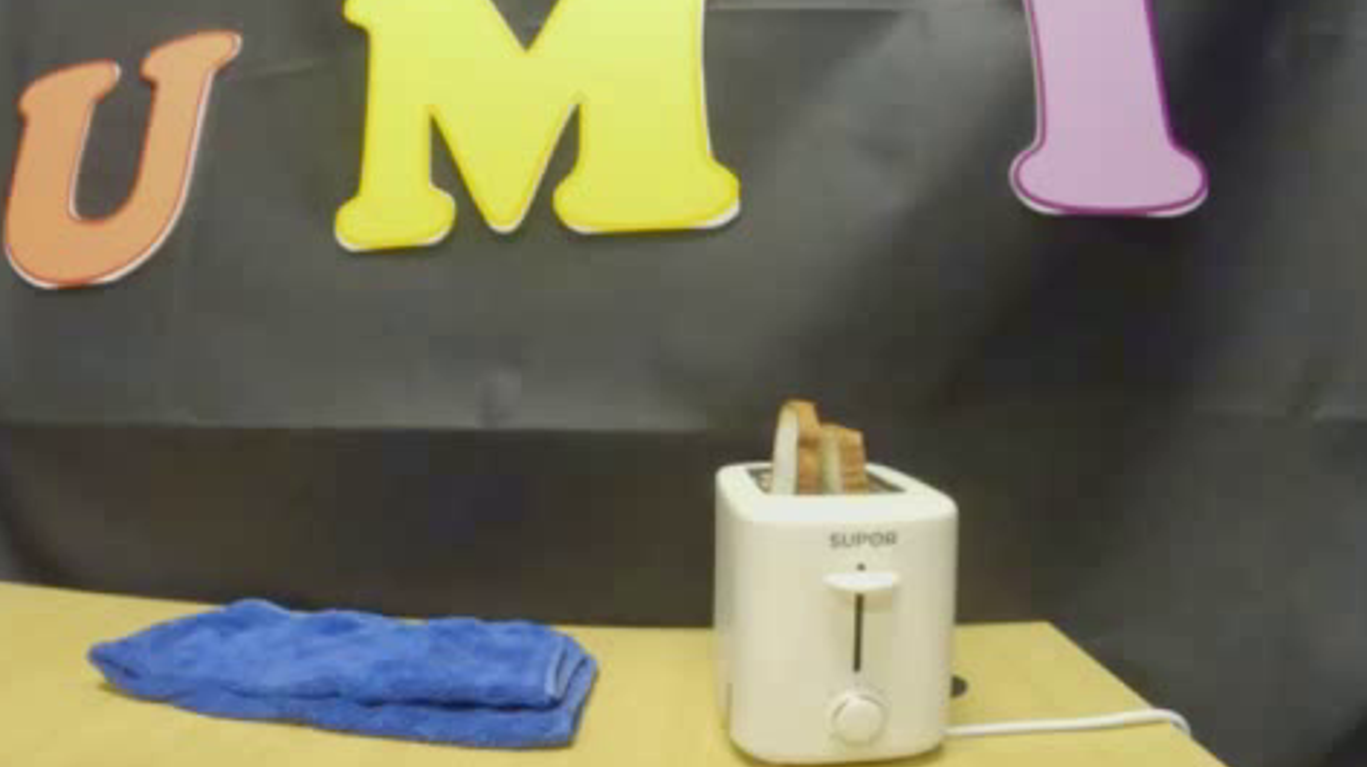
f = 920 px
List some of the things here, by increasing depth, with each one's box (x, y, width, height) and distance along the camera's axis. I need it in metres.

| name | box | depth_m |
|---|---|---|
| white toaster | [712, 463, 247, 301] | 0.480 |
| blue towel | [90, 599, 504, 148] | 0.588 |
| orange letter | [3, 32, 240, 257] | 0.822 |

